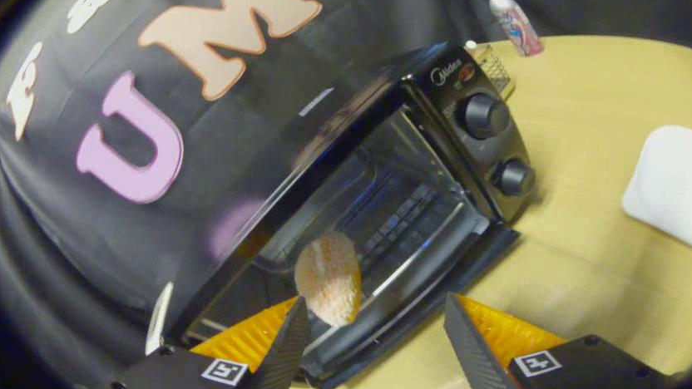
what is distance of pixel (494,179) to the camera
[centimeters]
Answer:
Around 19.5 cm.
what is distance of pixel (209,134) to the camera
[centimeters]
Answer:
Around 55.4 cm.
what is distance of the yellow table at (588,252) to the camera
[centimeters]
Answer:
Around 16.0 cm.
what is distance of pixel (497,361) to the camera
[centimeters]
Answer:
Around 6.5 cm.
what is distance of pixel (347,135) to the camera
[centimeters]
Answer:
Around 14.8 cm.
